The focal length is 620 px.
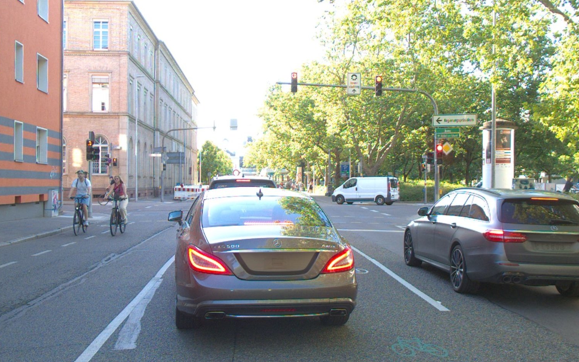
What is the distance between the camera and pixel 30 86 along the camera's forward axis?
23033 millimetres

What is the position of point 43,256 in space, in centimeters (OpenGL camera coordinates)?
(-516, -151, -1280)

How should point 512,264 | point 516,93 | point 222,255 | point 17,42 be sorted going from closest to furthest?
point 222,255 < point 512,264 < point 17,42 < point 516,93

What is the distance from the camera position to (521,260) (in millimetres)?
7989

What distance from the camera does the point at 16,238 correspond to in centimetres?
1627

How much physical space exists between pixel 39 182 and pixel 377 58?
33453 mm

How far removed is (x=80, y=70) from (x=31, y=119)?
21774 millimetres

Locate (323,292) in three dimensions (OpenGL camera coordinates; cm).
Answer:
(31, -98, -572)

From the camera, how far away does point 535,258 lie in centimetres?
800

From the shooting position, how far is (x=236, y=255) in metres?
5.65

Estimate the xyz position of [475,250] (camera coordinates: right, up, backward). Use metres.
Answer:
(2.53, -0.90, -8.56)

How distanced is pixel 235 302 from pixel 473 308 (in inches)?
140

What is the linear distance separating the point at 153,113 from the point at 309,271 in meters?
51.5

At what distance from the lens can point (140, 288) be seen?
9.00m

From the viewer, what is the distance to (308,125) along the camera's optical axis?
6704 cm

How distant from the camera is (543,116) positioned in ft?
60.5

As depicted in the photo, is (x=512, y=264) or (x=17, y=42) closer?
(x=512, y=264)

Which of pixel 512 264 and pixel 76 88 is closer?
pixel 512 264

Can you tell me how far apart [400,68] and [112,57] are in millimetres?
25654

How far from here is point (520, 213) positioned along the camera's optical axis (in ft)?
26.7

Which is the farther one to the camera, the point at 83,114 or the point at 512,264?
the point at 83,114

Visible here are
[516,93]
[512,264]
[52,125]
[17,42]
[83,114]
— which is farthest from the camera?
[516,93]

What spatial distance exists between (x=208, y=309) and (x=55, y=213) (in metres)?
21.9
